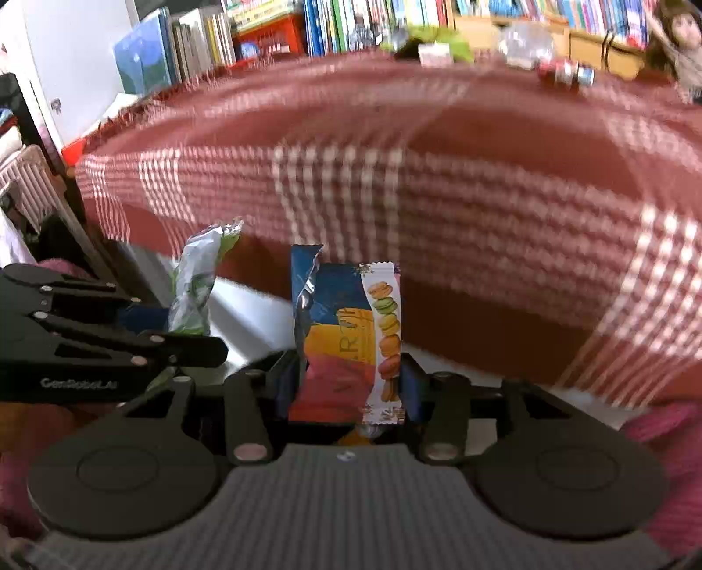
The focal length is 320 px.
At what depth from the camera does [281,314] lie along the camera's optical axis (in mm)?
453

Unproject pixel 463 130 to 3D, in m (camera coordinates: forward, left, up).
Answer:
(0.159, -0.064, 0.082)

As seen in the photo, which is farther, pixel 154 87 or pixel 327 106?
pixel 154 87

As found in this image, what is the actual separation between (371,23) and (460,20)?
217mm

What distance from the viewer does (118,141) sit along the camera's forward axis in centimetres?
36.8

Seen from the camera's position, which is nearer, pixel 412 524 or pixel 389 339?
pixel 412 524

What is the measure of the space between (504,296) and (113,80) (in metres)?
0.961

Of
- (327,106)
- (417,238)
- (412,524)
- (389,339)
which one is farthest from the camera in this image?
(327,106)

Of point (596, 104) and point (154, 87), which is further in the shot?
point (154, 87)

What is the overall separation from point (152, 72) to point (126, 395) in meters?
0.779

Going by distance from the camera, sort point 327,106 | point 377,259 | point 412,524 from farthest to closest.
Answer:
point 327,106
point 377,259
point 412,524

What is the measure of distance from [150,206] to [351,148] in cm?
27.7

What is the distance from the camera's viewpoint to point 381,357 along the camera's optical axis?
0.124 metres

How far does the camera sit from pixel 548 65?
0.230 metres

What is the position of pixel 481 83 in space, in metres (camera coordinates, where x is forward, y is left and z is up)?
(0.251, -0.127, 0.185)

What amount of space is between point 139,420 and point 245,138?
213 mm

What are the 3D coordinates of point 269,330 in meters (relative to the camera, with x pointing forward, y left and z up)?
(0.521, 0.127, -0.085)

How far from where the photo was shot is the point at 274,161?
0.641 feet

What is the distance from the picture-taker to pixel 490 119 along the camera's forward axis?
171 millimetres

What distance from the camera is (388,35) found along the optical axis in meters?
0.604

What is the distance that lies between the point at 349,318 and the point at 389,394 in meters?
0.034

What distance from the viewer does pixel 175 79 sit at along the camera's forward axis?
0.574 metres

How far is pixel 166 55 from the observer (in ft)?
1.723
